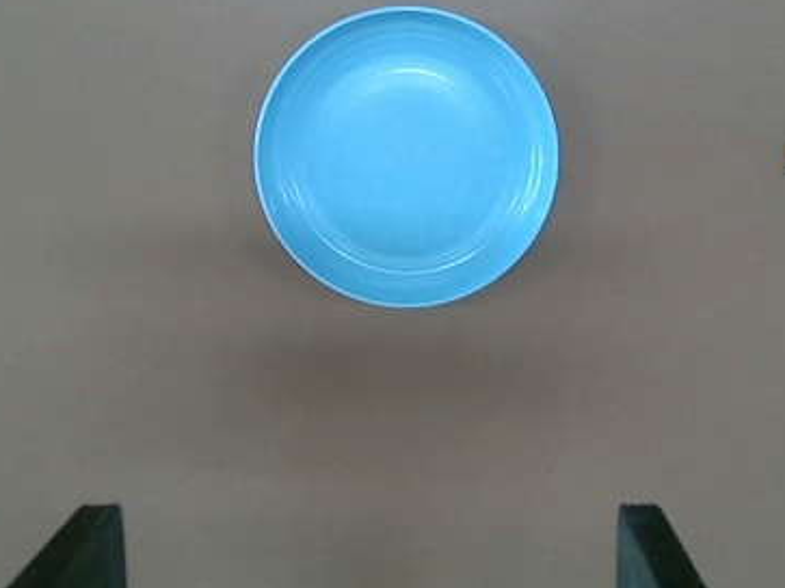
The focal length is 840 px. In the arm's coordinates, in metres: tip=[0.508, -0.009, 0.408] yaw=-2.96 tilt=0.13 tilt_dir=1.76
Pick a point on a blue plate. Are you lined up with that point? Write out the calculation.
Blue plate: pixel (407, 156)
Where the gripper would land: (410, 165)
Error right in the picture ≈ -0.002 m
Error up in the picture ≈ 0.006 m
Picture right, in the arm's axes = (cos(yaw), sin(yaw)) = (cos(-2.96), sin(-2.96)) = (-0.984, -0.181)
Picture up, in the arm's axes = (-sin(yaw), cos(yaw)) = (0.181, -0.984)
Move = error right · picture right + error up · picture up = -0.002 · (-0.984, -0.181) + 0.006 · (0.181, -0.984) = (0.003, -0.006) m
Goal = tip + move = (0.508, -0.009) + (0.003, -0.006) = (0.511, -0.015) m
Length of the move = √(0.003² + (-0.006)²) = 0.007 m
Lined up (within 0.02 m)? 0.007 < 0.02, so yes
